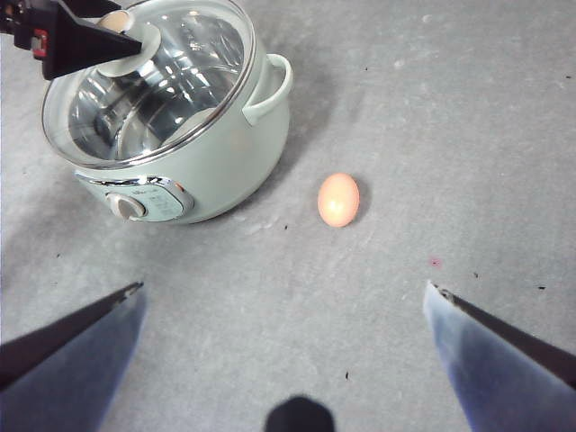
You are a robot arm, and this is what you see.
Looking at the spot at pixel column 14, row 207 and the pot at column 207, row 153, what sits nearer the lens is the pot at column 207, row 153.
The egg at column 337, row 200 is at a depth of 40.1 cm.
From the camera's viewpoint, the closer of the spot at pixel column 284, row 163 and the spot at pixel column 346, row 384 is the spot at pixel column 346, row 384.
In this image, the depth of the spot at pixel column 103, row 247 is roughly 49.8 cm.
The spot at pixel column 516, row 373 has a depth from the camera of 9.1 cm.
Seen from the camera, the spot at pixel column 391, row 211 lies at a depth of 41.7 cm.
